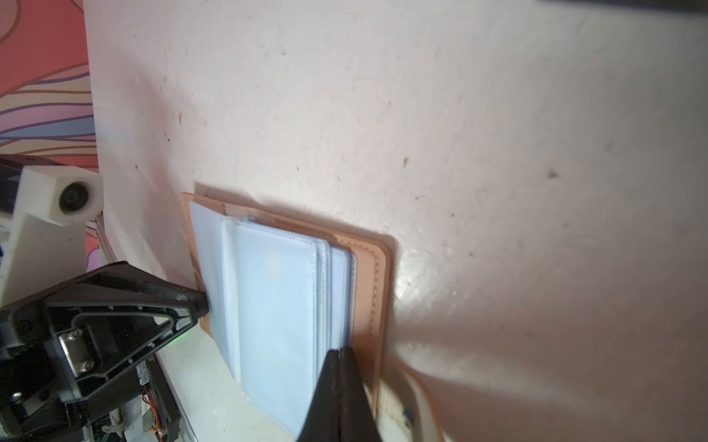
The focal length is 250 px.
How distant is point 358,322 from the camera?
97mm

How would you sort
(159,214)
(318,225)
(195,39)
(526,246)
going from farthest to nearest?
(159,214)
(195,39)
(318,225)
(526,246)

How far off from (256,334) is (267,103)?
110mm

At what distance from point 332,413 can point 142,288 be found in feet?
0.60

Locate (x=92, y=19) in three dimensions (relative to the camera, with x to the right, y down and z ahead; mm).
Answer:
(-295, -226, 296)

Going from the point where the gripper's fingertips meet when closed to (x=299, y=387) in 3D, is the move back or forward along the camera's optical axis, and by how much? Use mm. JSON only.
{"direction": "forward", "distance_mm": 27}

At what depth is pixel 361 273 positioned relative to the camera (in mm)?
92

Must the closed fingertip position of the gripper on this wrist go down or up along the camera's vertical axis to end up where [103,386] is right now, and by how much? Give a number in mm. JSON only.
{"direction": "down", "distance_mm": 56}

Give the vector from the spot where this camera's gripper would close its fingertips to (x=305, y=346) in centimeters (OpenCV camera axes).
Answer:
(-1.5, 0.3, 1.9)

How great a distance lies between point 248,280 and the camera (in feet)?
0.43

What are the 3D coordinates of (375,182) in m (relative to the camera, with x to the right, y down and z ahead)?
(0.012, -0.012, 0.084)

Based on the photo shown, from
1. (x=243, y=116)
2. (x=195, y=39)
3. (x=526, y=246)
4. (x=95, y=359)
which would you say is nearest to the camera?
(x=526, y=246)

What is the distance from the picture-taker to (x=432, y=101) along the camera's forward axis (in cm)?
6.9

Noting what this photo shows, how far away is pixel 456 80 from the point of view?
0.213 ft

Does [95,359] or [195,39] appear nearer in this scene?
[195,39]

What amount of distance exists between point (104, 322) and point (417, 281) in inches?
8.50

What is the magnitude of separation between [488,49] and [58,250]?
0.869 ft

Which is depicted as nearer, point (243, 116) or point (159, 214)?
point (243, 116)

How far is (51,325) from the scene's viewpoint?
0.15m

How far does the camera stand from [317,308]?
105mm

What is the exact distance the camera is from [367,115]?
0.268 feet

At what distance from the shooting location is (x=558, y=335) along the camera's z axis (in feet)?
0.20

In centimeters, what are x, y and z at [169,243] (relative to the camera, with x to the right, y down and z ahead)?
(-15.7, 1.9, 22.8)

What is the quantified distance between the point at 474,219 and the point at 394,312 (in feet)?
0.14

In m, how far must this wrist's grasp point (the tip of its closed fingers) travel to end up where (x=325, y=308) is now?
0.02

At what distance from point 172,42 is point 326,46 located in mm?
141
